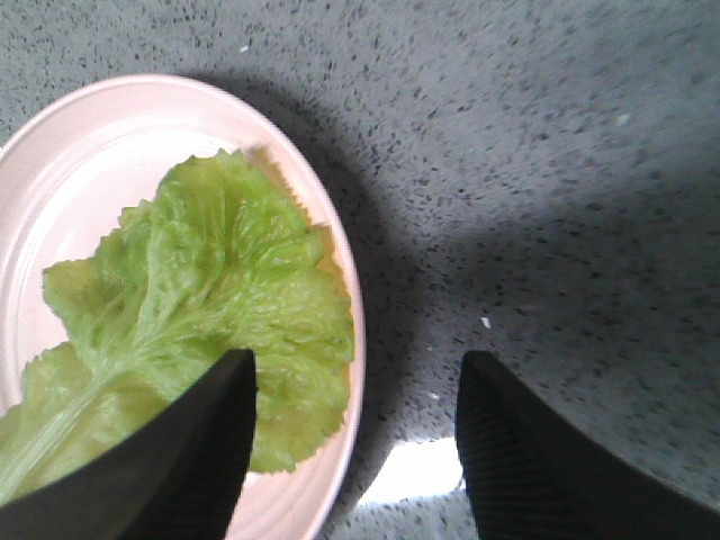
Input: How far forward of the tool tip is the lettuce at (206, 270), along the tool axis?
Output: 7.3 cm in the pointing direction.
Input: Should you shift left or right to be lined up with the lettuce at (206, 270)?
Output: Left, I think.
